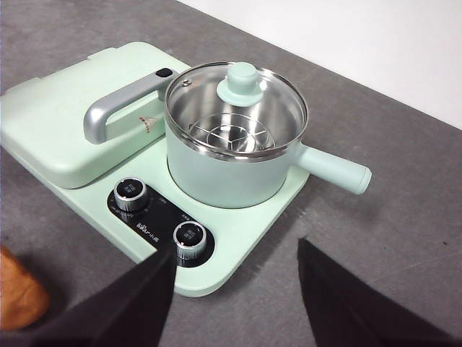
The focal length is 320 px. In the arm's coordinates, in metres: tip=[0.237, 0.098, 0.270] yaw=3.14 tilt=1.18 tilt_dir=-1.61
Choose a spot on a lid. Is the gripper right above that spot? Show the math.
Lid: at (258, 110)
Spot straight below the gripper: below the picture
Offset right in the picture ≈ 0.037 m
Offset up in the picture ≈ 0.274 m
Picture right, in the arm's axes = (cos(yaw), sin(yaw)) = (cos(3.14), sin(3.14)) = (-1.000, 0.002)
Picture up, in the arm's axes = (-sin(yaw), cos(yaw)) = (-0.002, -1.000)
Move = offset right × picture right + offset up × picture up = 0.037 × (-1.000, 0.002) + 0.274 × (-0.002, -1.000) = (-0.038, -0.274) m
Goal = tip + move = (0.237, 0.098) + (-0.038, -0.274) = (0.199, -0.176) m
Distance to move = √((-0.038)² + (-0.274)²) = 0.277 m
Lined up (within 0.02 m)? 0.277 ≥ 0.02, so no
